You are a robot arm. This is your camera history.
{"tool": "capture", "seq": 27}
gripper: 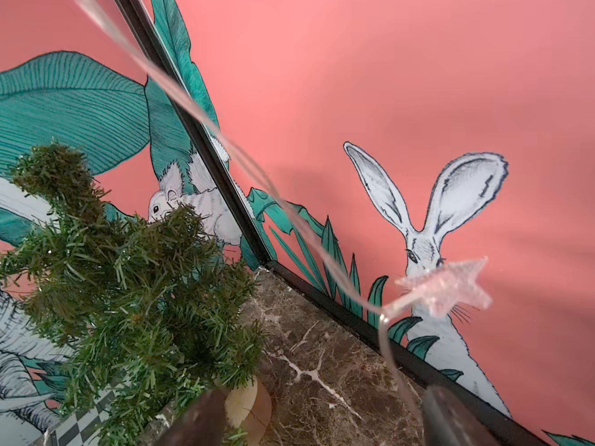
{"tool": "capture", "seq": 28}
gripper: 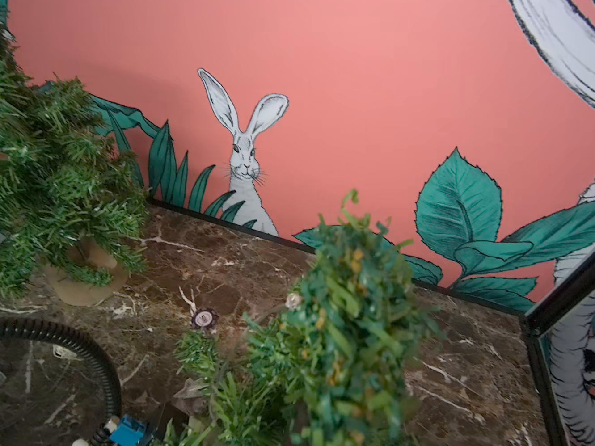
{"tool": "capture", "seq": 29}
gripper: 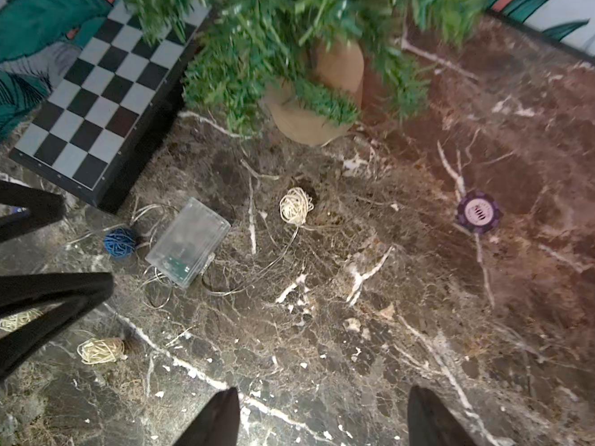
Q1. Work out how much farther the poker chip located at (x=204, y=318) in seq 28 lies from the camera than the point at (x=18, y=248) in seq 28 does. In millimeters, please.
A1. About 117 mm.

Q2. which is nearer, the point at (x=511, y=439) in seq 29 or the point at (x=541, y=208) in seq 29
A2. That would be the point at (x=511, y=439) in seq 29.

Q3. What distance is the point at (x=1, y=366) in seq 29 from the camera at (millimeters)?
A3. Its depth is about 125 mm.

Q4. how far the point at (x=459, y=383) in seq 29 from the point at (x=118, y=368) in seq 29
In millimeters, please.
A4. Straight line: 333 mm.

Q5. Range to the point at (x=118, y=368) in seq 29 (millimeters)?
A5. It's 314 mm away.

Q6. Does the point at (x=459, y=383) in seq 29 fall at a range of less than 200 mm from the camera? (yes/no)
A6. no

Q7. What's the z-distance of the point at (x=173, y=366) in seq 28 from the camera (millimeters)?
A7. The point at (x=173, y=366) in seq 28 sits about 461 mm away.

